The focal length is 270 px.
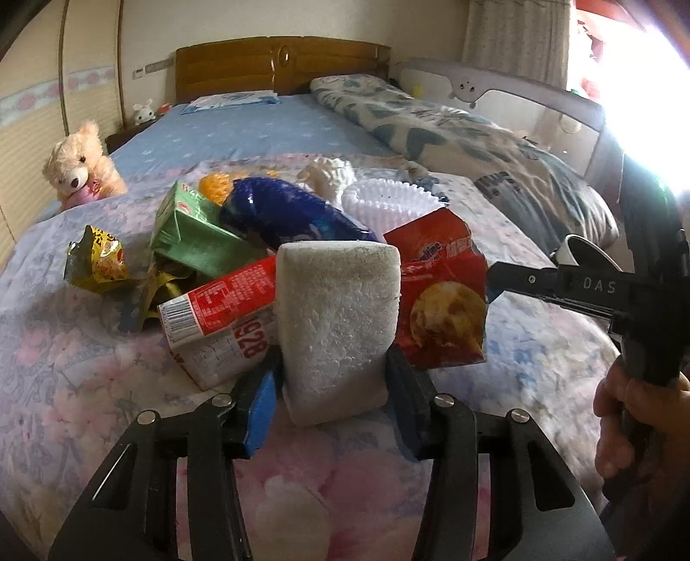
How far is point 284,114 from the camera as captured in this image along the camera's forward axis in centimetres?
113.5

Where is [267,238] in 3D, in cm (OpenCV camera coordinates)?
(-4.3, -3.0, 17.3)

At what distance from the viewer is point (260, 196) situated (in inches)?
6.50

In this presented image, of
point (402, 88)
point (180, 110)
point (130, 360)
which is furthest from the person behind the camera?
point (402, 88)

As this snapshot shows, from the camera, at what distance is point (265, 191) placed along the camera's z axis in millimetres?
167

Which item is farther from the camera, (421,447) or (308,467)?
(308,467)

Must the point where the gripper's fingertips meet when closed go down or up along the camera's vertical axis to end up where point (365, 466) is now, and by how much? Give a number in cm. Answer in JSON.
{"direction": "down", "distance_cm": 5.8}

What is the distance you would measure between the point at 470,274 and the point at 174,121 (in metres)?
1.68

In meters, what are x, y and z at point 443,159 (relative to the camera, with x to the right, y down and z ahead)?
(0.274, -0.302, 0.560)

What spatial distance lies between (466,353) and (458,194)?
1.055 feet

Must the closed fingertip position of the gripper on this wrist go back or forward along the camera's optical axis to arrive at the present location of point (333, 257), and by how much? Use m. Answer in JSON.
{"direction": "back", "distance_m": 0.036}

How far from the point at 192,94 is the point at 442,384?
95.54 inches

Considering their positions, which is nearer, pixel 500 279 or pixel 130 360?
pixel 130 360

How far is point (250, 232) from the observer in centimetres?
16.9

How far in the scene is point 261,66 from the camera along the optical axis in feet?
5.06

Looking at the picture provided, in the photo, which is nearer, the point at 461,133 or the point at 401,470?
the point at 401,470

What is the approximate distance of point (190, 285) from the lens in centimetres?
16.7

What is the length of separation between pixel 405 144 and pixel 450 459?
0.80 metres

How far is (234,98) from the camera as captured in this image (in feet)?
4.81

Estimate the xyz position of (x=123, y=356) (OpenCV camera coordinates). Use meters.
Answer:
(-0.145, 0.051, 0.139)

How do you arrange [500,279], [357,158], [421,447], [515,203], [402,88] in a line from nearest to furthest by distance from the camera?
[421,447] → [500,279] → [515,203] → [357,158] → [402,88]

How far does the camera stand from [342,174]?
237mm

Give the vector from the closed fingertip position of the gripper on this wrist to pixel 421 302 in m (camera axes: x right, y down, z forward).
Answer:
(0.048, -0.025, 0.006)

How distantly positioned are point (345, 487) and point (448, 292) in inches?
4.43

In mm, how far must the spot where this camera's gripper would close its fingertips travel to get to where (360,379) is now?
26

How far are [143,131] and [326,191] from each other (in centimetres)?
149.2

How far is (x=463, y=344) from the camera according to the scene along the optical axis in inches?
4.61
